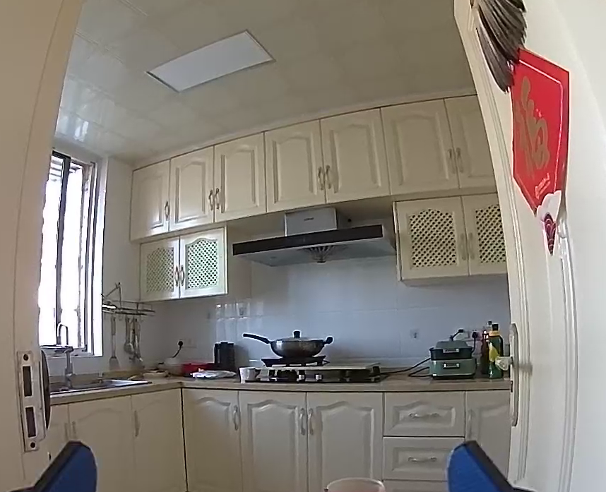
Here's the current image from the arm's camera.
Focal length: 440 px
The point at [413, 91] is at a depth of 227cm.
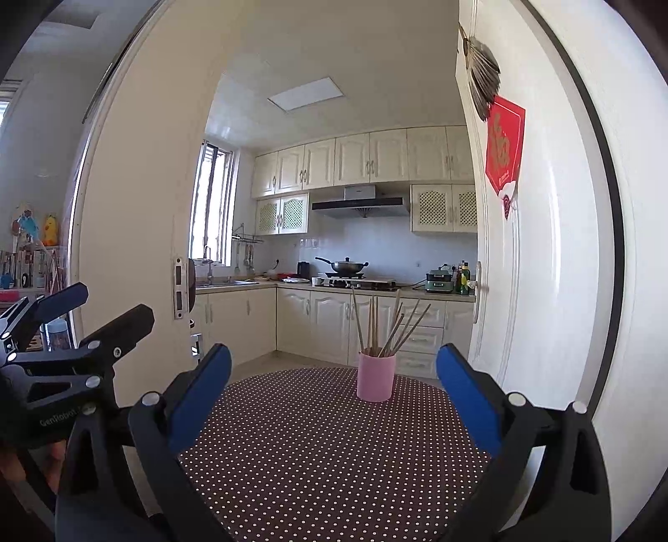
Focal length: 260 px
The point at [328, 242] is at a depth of 279cm.
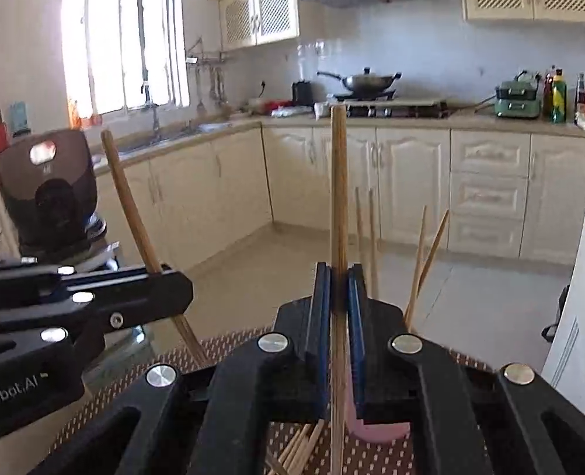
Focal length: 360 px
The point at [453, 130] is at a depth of 151cm.
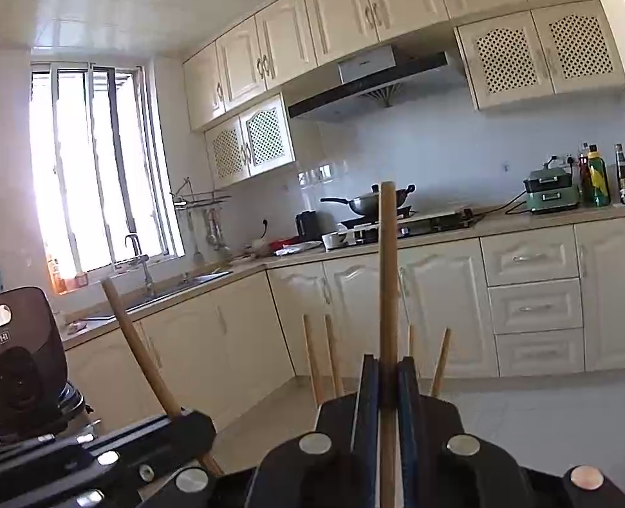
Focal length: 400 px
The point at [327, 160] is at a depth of 241cm.
